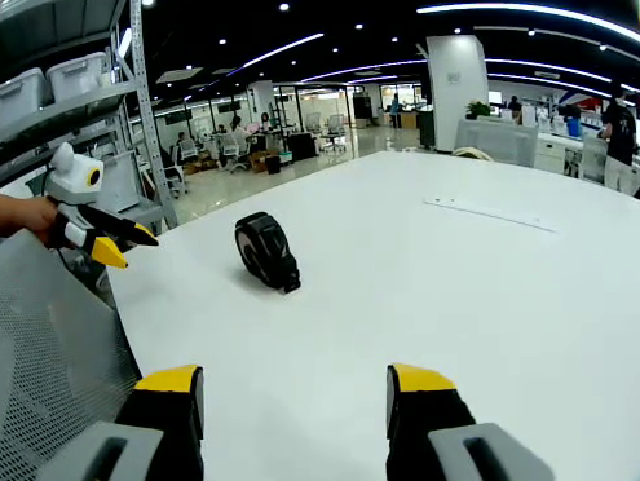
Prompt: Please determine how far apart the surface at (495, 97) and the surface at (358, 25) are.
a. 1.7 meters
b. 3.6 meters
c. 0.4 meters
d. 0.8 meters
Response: b. 3.6 meters

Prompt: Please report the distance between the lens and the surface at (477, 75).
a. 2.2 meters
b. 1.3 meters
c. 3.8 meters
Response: c. 3.8 meters

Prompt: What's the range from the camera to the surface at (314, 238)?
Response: 0.5 meters.

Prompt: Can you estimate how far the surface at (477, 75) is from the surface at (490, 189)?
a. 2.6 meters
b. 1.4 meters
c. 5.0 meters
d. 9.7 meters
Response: c. 5.0 meters

